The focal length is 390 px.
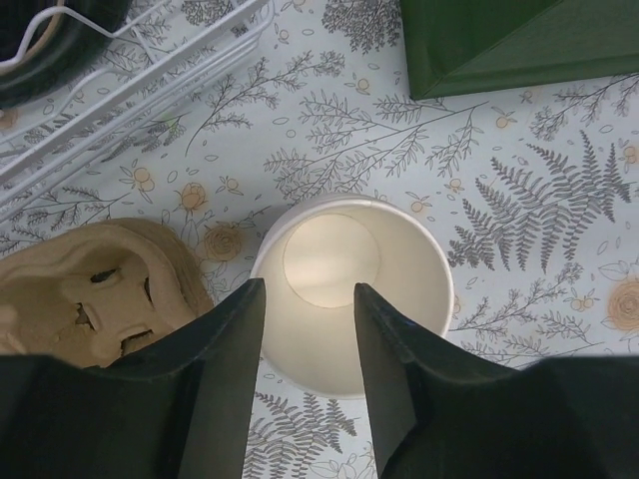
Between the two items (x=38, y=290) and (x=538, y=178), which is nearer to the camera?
(x=38, y=290)

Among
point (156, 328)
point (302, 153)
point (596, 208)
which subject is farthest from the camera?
point (596, 208)

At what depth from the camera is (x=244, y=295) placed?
0.122 m

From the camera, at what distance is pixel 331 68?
27.4cm

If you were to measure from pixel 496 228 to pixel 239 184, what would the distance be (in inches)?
7.80

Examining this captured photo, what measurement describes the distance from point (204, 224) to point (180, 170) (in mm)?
42

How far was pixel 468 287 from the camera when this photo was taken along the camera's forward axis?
30.6cm

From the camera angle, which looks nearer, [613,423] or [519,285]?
[613,423]

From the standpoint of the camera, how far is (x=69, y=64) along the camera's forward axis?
0.234 metres

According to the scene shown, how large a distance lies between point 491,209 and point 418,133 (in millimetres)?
81

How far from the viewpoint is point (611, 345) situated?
32.2cm

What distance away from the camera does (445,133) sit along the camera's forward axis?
0.940ft

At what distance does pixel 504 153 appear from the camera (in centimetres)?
29.2

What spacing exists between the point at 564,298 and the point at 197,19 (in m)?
0.348

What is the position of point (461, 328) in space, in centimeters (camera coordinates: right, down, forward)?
(12.0, 6.8, 31.1)

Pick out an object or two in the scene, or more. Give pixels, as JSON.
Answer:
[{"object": "white wire rack", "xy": [130, 90]}]

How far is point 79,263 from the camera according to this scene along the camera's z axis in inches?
8.02

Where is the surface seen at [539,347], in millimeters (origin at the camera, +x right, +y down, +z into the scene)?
(187, 86, 318)
